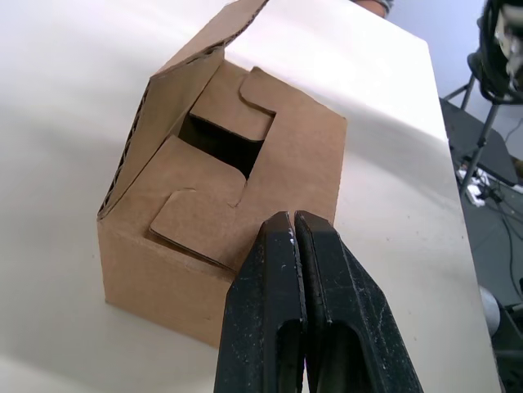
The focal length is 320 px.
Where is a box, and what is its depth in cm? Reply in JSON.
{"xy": [230, 147], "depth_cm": 12.9}
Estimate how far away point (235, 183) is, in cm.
10.7
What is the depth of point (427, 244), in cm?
21.9
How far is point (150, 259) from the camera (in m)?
0.091
